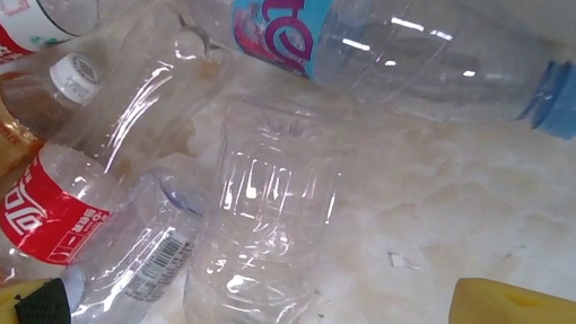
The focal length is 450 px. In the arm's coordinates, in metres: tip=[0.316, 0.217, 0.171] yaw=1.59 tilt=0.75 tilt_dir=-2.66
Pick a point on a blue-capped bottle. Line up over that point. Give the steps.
Blue-capped bottle: at (383, 29)
Going straight down, the gripper lands at: (372, 255)
Gap right in the image ≈ 0.020 m
Gap up in the image ≈ 0.103 m
Image right, in the arm's axes = (cos(yaw), sin(yaw)) = (cos(1.59), sin(1.59)) = (-0.019, 1.000)
Image up, in the arm's axes = (-sin(yaw), cos(yaw)) = (-1.000, -0.019)
Move = gap right · image right + gap up · image up = 0.020 · (-0.019, 1.000) + 0.103 · (-1.000, -0.019) = (-0.103, 0.018) m
Target = tip + move = (0.316, 0.217) + (-0.103, 0.018) = (0.213, 0.235) m
Distance to move = √((-0.103)² + 0.018²) = 0.105 m
Lined up before the move (within 0.02 m)? 0.105 ≥ 0.02, so no
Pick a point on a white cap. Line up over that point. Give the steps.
White cap: at (77, 78)
Going straight down, the gripper lands at: (372, 255)
Gap right in the image ≈ -0.168 m
Gap up in the image ≈ 0.108 m
Image right, in the arm's axes = (cos(yaw), sin(yaw)) = (cos(1.59), sin(1.59)) = (-0.019, 1.000)
Image up, in the arm's axes = (-sin(yaw), cos(yaw)) = (-1.000, -0.019)
Move = gap right · image right + gap up · image up = -0.168 · (-0.019, 1.000) + 0.108 · (-1.000, -0.019) = (-0.105, -0.170) m
Target = tip + move = (0.316, 0.217) + (-0.105, -0.170) = (0.211, 0.047) m
Distance to move = √((-0.105)² + (-0.170)²) = 0.200 m
Lined up before the move (within 0.02 m)? 0.200 ≥ 0.02, so no
